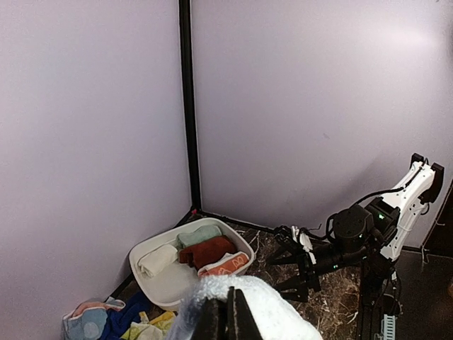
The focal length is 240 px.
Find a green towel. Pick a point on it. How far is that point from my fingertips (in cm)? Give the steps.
Where the fingertips would meet: at (226, 299), depth ≈ 9.2 cm
Green towel: at (205, 233), depth ≈ 83.2 cm
Forward = object depth - fingertip depth = 83.2 - 9.2 = 74.0 cm
Right of the fingertips ≈ -5.4 cm
Down from the fingertips ≈ 16.5 cm
Straight-line distance = √(forward² + right² + down²) = √(74.0² + (-5.4)² + 16.5²) = 76.0 cm
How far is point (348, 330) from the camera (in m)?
0.509
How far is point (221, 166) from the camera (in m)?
0.974
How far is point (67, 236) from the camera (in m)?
0.511
